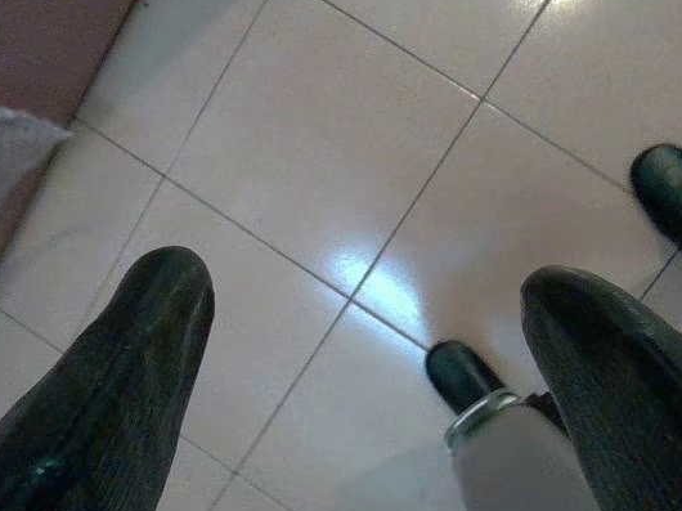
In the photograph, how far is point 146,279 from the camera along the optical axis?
86 millimetres

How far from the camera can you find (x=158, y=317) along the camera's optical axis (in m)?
0.078

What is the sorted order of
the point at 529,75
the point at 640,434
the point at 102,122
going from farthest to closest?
the point at 102,122 → the point at 529,75 → the point at 640,434

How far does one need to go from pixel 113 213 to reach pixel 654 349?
2.391 ft

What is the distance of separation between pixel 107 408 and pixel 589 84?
0.659 meters

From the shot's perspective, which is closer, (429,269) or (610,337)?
(610,337)

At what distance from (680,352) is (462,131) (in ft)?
1.918

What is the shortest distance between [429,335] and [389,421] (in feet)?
0.414

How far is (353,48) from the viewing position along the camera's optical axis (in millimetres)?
633

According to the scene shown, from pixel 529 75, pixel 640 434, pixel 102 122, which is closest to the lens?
pixel 640 434

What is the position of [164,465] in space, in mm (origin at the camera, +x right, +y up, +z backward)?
(-28, -34, -82)

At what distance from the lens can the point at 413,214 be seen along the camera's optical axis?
2.117 ft

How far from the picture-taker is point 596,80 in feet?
1.965

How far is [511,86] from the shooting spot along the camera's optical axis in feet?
2.009

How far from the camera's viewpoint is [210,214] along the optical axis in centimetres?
68.2

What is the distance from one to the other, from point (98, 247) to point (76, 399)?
722 millimetres

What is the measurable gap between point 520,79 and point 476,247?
203 millimetres

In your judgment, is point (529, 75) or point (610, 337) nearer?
point (610, 337)

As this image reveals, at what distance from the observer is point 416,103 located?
628mm

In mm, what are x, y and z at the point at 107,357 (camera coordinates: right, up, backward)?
(-30, -13, -67)

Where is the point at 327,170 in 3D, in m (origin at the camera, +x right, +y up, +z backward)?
(-0.017, 0.105, -0.652)

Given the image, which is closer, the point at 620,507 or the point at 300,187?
the point at 620,507

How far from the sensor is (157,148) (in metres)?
0.684
